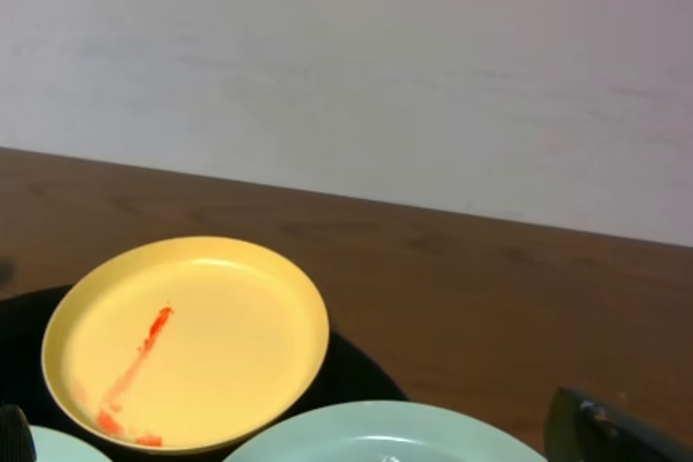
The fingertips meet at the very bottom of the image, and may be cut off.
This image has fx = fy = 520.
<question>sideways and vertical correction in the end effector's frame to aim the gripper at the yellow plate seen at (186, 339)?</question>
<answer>Left 5.8 cm and down 12.6 cm.</answer>
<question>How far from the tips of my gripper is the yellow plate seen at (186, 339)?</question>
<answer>25.8 cm.</answer>
